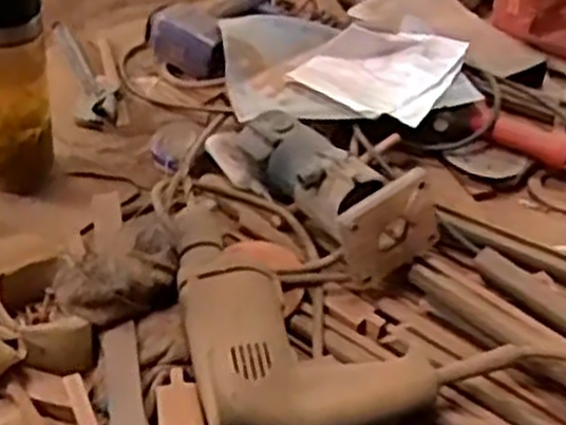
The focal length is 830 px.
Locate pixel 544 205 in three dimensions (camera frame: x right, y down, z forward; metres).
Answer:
(0.286, -0.008, 0.921)

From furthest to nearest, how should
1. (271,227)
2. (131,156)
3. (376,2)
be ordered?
(376,2) > (131,156) > (271,227)

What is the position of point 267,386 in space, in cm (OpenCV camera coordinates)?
(-1.1, 12.5, 59.8)

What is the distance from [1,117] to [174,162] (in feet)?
0.59

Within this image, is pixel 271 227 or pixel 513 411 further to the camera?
pixel 271 227

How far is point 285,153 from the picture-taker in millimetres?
791

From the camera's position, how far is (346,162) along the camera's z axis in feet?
2.43

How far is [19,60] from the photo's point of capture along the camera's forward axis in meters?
0.78

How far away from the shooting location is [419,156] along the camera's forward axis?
931mm

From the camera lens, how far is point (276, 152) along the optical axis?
79.7 cm

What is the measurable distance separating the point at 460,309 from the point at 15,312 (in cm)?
38.0

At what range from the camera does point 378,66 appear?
0.96m

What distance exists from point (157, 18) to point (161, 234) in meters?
0.34

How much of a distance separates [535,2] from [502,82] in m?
0.17

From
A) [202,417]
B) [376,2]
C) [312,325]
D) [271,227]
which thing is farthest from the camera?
[376,2]

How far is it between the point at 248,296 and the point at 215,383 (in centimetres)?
8.3

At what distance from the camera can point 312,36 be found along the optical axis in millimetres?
1005

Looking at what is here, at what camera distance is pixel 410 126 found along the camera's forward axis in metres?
0.89

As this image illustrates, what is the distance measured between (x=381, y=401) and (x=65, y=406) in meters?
0.24

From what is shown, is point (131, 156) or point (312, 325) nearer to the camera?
point (312, 325)

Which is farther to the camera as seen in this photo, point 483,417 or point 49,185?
point 49,185

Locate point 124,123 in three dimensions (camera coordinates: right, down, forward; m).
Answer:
(-0.180, -0.101, 0.937)

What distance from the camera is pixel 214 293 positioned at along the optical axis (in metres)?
0.65
